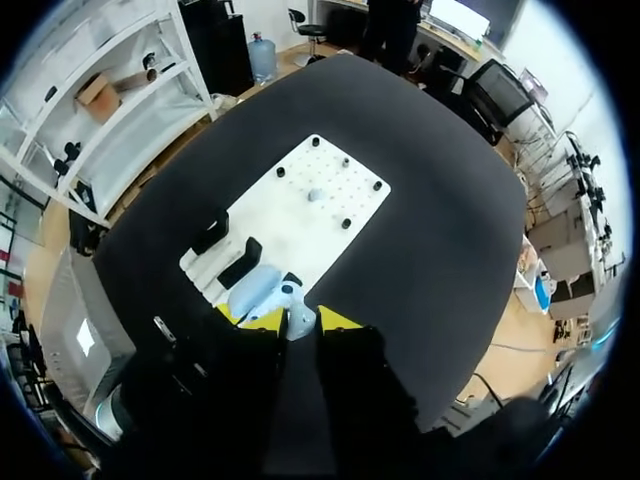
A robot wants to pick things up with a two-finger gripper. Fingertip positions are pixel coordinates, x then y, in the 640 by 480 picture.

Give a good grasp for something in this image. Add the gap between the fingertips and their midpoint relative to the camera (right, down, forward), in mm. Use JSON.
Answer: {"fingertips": [[205, 225], [223, 246]], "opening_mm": 43, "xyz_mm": [-125, 3, 263]}

